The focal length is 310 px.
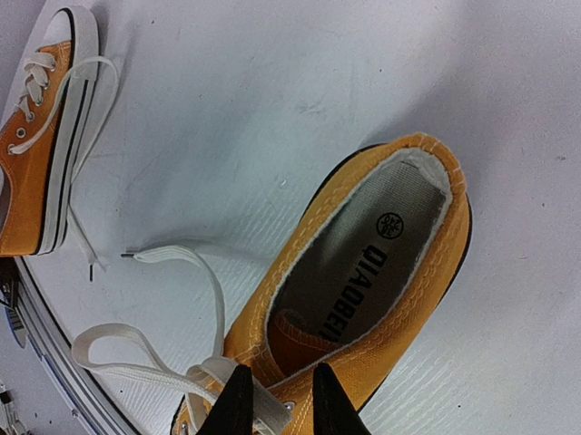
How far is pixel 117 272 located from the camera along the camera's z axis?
22.2cm

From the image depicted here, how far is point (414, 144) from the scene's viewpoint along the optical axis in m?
0.067

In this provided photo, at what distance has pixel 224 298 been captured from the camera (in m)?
0.180

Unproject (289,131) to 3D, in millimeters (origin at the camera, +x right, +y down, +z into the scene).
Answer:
(3, -45, 158)

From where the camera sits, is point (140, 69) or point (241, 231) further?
point (140, 69)

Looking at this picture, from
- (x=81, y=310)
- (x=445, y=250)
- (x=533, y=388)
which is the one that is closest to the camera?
(x=445, y=250)

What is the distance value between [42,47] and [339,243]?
1.026 feet

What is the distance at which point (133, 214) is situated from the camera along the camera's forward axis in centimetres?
20.9

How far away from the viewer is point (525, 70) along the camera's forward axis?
4.22 inches

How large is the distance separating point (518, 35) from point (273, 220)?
16.3 cm

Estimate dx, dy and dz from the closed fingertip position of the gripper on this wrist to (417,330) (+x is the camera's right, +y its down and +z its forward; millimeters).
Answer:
(43, -13, 2)

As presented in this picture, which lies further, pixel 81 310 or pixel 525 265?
pixel 81 310

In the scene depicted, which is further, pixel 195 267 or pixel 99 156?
pixel 99 156

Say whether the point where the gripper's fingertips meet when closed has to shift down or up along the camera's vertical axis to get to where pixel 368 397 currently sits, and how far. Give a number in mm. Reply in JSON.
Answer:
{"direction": "down", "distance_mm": 26}

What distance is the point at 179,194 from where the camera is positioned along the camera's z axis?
0.190 m

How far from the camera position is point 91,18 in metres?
0.211

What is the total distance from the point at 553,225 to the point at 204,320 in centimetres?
20.2

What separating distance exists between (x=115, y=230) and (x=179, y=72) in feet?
0.421

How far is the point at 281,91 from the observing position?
0.520 ft

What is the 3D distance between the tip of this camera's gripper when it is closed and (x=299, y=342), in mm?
23

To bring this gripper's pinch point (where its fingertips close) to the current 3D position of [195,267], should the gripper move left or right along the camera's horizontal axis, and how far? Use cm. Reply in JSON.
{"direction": "left", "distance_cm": 5.7}

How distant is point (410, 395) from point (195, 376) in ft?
0.366

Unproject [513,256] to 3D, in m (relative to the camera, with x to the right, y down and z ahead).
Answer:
(0.106, 0.018, 0.117)

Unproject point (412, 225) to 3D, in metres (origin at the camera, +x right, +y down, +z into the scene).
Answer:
(0.051, 0.003, 0.116)

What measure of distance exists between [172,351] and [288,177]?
0.492ft

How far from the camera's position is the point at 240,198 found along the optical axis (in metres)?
0.172

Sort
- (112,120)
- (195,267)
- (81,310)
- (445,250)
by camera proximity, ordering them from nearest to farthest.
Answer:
1. (445,250)
2. (195,267)
3. (112,120)
4. (81,310)
